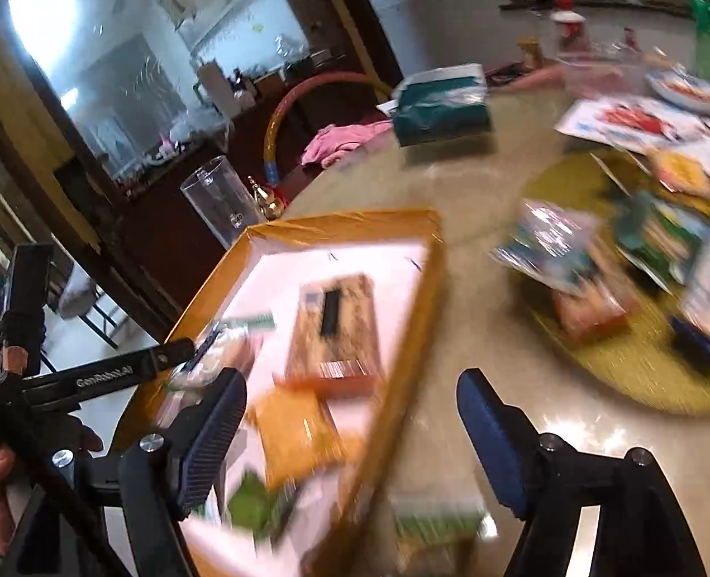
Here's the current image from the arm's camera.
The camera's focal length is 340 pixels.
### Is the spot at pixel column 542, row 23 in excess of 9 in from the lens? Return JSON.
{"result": true}

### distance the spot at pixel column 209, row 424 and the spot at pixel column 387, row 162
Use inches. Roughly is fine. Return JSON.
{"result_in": 20}

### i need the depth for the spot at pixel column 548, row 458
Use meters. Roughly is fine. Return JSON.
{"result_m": 0.07}

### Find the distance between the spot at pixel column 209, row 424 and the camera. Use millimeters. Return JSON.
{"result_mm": 88}

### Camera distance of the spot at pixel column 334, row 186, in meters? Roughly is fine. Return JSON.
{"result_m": 0.52}

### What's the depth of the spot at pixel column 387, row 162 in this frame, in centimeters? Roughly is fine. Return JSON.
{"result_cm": 52}

